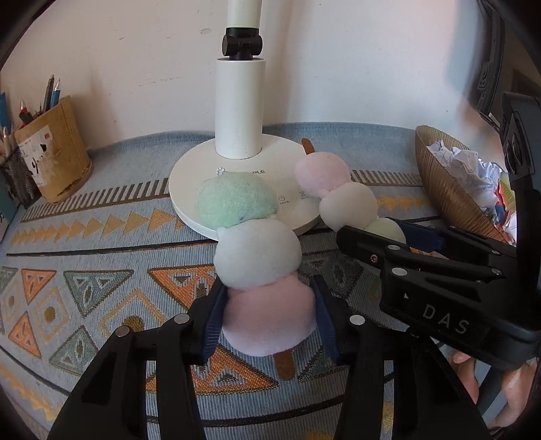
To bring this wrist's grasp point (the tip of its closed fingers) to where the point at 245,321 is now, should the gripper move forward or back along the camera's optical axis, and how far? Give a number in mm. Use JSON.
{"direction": "back", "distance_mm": 43}

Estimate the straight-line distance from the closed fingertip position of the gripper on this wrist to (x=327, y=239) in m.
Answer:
0.065

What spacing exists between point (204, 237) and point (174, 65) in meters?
0.204

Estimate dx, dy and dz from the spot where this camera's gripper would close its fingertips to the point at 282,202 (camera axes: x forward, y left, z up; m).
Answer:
(0.036, -0.012, 0.054)

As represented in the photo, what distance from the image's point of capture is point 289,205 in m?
0.164

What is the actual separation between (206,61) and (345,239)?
0.236 m

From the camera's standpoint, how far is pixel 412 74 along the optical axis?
19.8cm

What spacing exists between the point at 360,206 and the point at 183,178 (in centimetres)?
15.0

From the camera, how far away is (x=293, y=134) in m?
0.262

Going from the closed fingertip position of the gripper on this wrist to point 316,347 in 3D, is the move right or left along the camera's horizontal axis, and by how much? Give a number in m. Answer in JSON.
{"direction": "right", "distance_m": 0.030}

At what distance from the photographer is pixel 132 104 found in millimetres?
190

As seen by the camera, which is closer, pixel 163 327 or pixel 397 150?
pixel 163 327

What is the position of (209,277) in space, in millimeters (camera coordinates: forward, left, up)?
(137, 41, -36)

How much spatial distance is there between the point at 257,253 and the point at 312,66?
24.2 centimetres

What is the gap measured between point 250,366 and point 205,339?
0.053 m

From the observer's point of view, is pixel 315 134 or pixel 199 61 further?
pixel 315 134

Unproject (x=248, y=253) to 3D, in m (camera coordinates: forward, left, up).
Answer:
(0.100, 0.010, -0.013)

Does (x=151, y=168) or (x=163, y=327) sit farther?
(x=151, y=168)

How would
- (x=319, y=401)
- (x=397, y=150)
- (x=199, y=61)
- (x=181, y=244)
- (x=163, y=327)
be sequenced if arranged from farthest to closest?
(x=397, y=150), (x=199, y=61), (x=181, y=244), (x=319, y=401), (x=163, y=327)

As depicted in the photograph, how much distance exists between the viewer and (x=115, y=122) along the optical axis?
19.9cm

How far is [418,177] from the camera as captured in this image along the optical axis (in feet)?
0.832

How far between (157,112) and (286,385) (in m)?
0.306

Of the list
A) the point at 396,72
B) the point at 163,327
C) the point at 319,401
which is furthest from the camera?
the point at 396,72

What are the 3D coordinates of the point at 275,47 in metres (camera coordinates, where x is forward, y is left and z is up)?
(0.175, -0.008, 0.207)

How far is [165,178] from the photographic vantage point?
198mm

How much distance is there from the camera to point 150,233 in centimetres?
15.5

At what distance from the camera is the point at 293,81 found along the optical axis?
8.44 inches
